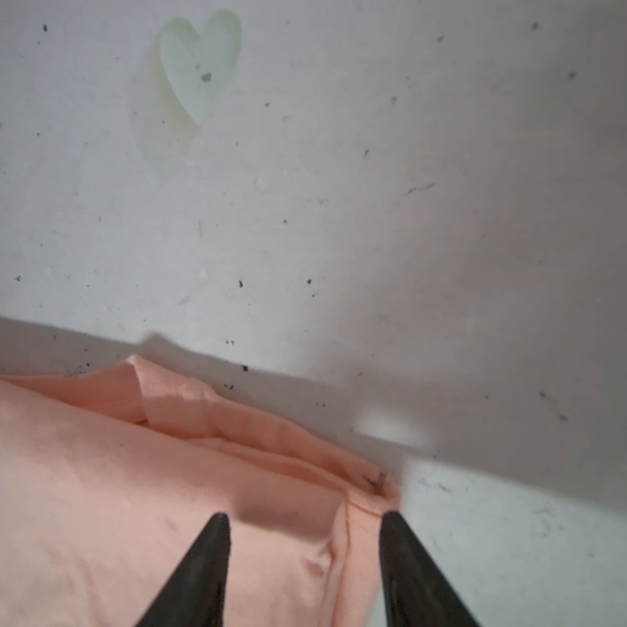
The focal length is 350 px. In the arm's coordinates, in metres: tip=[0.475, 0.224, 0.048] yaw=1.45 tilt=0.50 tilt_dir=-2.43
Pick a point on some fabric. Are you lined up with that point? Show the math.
Fabric: at (58, 488)
Where the gripper would land: (323, 493)
Gap right in the image ≈ -0.107 m
Gap up in the image ≈ -0.015 m
Image right, in the arm's axes = (cos(yaw), sin(yaw)) = (cos(1.45), sin(1.45)) = (0.121, 0.993)
Image up, in the arm's axes = (-sin(yaw), cos(yaw)) = (-0.993, 0.121)
Move = gap right * image right + gap up * image up = -0.107 * (0.121, 0.993) + (-0.015) * (-0.993, 0.121) = (0.002, -0.108) m
Goal = tip + move = (0.475, 0.224) + (0.002, -0.108) = (0.477, 0.116) m
Distance to move = sqrt(0.002^2 + (-0.108)^2) = 0.108 m
Lined up (within 0.02 m)? 0.108 >= 0.02, so no
